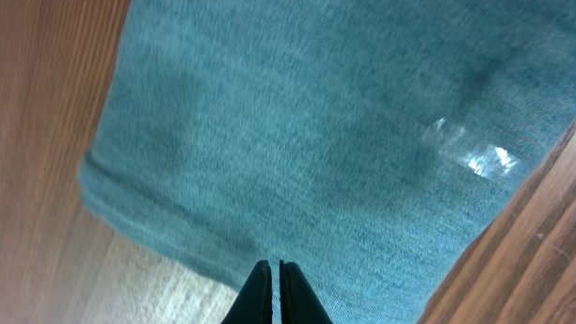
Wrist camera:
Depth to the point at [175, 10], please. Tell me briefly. The point at [175, 10] appears at a camera distance of 12 centimeters.
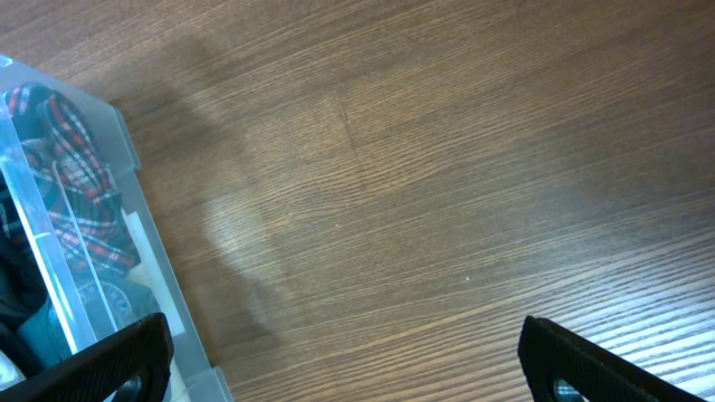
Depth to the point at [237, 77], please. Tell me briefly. The point at [237, 77] appears at a camera distance of 33 centimeters.
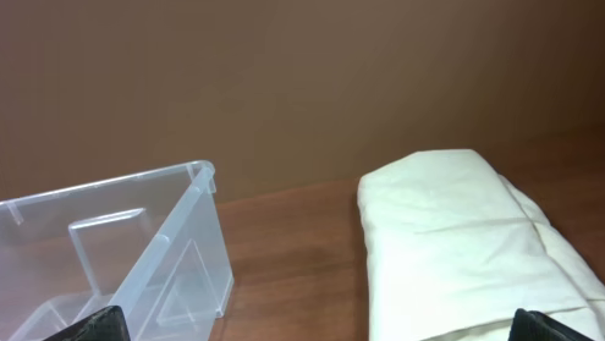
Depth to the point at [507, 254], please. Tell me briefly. The point at [507, 254] appears at a camera distance of 32 centimeters.
